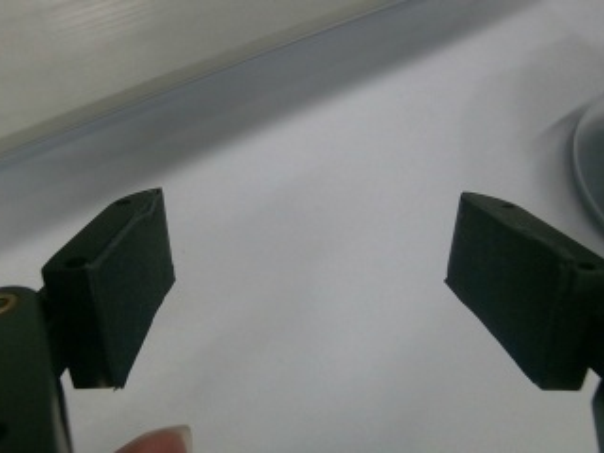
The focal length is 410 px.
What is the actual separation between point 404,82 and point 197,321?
191mm

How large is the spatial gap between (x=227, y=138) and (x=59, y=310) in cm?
15.7

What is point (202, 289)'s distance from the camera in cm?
18.1

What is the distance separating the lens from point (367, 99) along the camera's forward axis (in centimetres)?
24.7

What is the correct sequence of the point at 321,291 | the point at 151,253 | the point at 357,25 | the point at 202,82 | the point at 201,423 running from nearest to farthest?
the point at 151,253
the point at 201,423
the point at 321,291
the point at 202,82
the point at 357,25

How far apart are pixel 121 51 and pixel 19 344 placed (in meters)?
0.19

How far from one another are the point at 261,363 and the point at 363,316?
0.05 m

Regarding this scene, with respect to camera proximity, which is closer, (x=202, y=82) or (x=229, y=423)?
(x=229, y=423)

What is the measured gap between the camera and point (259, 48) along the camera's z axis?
0.763ft

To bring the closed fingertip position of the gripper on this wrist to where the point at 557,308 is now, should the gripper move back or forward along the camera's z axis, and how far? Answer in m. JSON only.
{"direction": "back", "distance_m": 0.031}

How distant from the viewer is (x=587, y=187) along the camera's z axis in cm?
25.2

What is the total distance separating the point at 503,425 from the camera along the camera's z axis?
18.4cm

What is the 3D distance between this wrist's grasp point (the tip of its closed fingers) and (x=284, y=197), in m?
0.10

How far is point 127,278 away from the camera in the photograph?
0.08m

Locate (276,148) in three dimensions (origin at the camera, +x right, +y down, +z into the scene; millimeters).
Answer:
(-14, -42, 219)

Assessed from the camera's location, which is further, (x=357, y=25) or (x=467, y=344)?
(x=357, y=25)

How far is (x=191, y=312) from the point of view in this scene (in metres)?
0.18

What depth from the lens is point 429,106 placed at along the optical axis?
0.26 meters

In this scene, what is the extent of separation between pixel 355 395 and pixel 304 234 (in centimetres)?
7.6

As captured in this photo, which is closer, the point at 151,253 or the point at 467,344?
the point at 151,253

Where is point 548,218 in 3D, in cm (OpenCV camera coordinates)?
(14.0, -0.5, 23.8)

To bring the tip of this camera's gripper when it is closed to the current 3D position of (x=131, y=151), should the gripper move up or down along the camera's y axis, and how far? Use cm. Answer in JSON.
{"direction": "up", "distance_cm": 3.3}

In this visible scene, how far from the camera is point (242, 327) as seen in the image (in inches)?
6.99

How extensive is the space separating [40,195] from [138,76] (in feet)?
0.25

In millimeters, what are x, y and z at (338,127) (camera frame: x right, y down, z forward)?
(21, -56, 234)

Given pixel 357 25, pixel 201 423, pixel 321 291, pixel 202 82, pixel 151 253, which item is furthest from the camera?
pixel 357 25

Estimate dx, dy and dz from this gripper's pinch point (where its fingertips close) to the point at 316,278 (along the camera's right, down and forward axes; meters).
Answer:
(0.007, 0.029, 0.086)
